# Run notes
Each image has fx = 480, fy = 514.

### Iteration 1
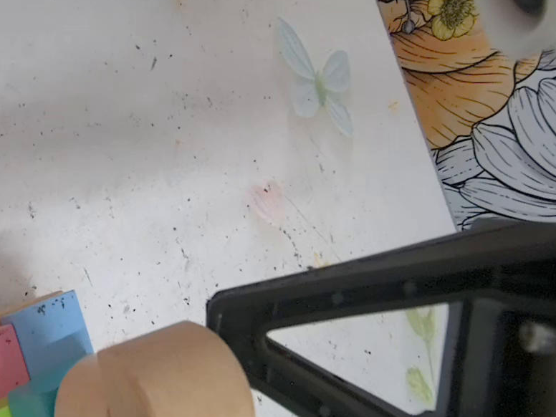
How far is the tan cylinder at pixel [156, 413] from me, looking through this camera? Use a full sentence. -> Measured from the camera, the tan cylinder at pixel [156, 413] is 10 centimetres away.
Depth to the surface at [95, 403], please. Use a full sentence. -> The distance between the camera and the surface at [95, 403] comes out to 11 centimetres.

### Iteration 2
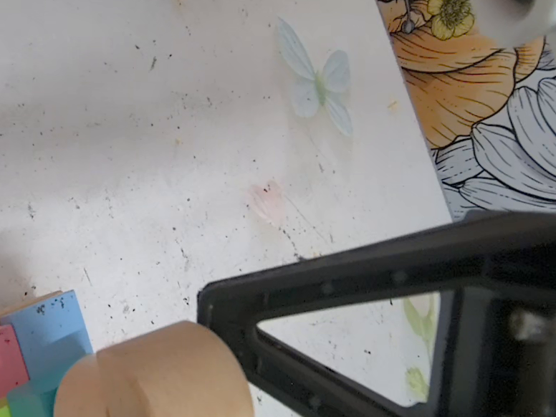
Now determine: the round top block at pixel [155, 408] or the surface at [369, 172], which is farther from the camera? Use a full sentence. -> Checking the round top block at pixel [155, 408] against the surface at [369, 172], the farther from the camera turns out to be the surface at [369, 172].
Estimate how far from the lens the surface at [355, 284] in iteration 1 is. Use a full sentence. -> Looking through the camera, the surface at [355, 284] in iteration 1 is about 12 centimetres away.

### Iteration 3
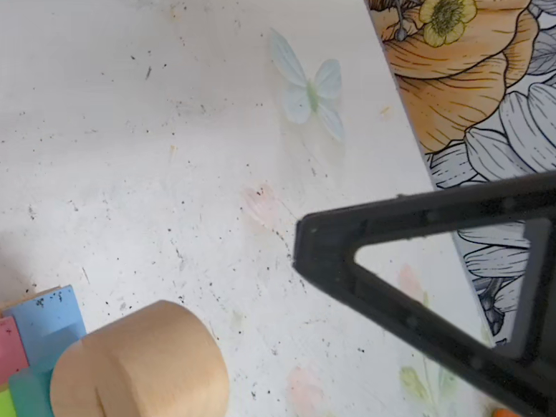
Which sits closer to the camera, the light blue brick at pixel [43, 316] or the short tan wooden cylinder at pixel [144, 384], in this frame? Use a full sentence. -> For the light blue brick at pixel [43, 316] versus the short tan wooden cylinder at pixel [144, 384], closer to the camera is the short tan wooden cylinder.
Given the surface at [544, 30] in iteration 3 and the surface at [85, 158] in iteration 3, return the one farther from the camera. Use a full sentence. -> Of the surface at [544, 30] in iteration 3 and the surface at [85, 158] in iteration 3, the one farther from the camera is the surface at [544, 30] in iteration 3.
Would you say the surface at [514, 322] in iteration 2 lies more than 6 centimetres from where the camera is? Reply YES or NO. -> YES
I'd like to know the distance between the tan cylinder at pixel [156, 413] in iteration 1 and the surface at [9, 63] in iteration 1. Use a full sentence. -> The surface at [9, 63] in iteration 1 lies at a distance from the tan cylinder at pixel [156, 413] in iteration 1 of about 20 centimetres.
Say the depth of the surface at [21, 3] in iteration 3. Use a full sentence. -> The range from the camera to the surface at [21, 3] in iteration 3 is 25 centimetres.
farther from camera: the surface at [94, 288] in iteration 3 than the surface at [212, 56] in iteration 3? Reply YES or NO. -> NO
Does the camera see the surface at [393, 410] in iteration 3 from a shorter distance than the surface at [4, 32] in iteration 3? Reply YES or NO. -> NO
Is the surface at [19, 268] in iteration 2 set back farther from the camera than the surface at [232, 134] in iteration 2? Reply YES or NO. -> NO
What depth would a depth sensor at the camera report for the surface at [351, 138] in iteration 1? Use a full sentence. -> The camera depth at the surface at [351, 138] in iteration 1 is 48 centimetres.
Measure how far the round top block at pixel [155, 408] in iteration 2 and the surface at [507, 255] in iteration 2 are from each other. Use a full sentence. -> A straight line from the round top block at pixel [155, 408] in iteration 2 to the surface at [507, 255] in iteration 2 would be 8 centimetres long.
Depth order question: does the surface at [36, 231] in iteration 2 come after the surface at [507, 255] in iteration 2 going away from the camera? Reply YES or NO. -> YES
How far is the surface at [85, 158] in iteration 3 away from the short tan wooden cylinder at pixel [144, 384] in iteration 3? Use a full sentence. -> The straight-line distance between the surface at [85, 158] in iteration 3 and the short tan wooden cylinder at pixel [144, 384] in iteration 3 is 19 centimetres.
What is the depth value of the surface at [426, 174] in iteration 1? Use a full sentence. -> The camera sees the surface at [426, 174] in iteration 1 at a depth of 58 centimetres.
